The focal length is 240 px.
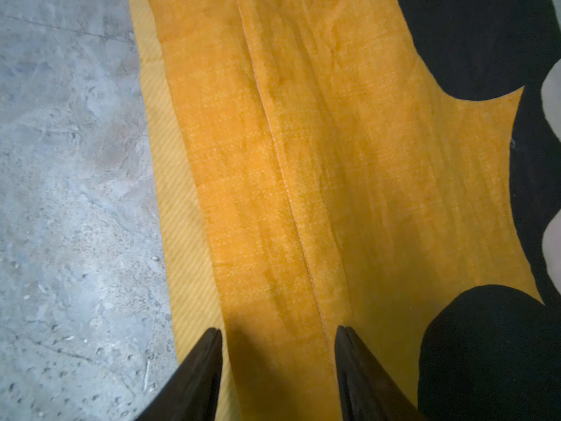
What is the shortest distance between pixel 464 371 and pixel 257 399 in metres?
0.104

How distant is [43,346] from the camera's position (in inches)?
3.67

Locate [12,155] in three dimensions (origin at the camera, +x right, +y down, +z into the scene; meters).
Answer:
(-0.119, -0.023, 0.100)

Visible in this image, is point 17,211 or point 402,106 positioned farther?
point 402,106

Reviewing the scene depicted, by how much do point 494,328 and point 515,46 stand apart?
15.8 cm

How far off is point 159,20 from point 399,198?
0.486 feet

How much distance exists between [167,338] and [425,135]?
0.527ft

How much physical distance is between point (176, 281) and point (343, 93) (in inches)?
4.77

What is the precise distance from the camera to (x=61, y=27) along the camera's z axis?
4.34 inches

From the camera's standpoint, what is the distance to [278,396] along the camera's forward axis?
0.101m

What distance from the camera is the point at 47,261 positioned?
97 mm

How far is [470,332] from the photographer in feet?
0.410

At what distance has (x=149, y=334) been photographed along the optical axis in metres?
0.101

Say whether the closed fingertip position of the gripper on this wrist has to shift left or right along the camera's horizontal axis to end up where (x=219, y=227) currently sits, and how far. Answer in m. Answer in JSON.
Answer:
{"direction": "left", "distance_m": 0.025}

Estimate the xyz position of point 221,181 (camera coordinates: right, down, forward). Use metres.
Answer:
(-0.027, -0.013, 0.108)

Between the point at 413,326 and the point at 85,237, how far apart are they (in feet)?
0.522

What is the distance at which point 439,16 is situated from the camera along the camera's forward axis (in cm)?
14.3

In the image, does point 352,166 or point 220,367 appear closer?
point 220,367

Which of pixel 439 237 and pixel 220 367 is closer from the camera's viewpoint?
pixel 220 367

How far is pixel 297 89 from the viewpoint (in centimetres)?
11.6

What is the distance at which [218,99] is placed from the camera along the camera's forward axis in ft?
0.365

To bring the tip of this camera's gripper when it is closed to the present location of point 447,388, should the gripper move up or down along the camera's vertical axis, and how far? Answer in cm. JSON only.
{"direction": "down", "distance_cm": 3.1}

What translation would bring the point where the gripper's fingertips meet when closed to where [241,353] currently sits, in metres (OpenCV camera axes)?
(-0.014, 0.008, 0.007)

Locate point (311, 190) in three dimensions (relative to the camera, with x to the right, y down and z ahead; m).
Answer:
(0.014, -0.009, 0.110)

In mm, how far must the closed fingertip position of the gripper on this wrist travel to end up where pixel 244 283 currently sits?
25
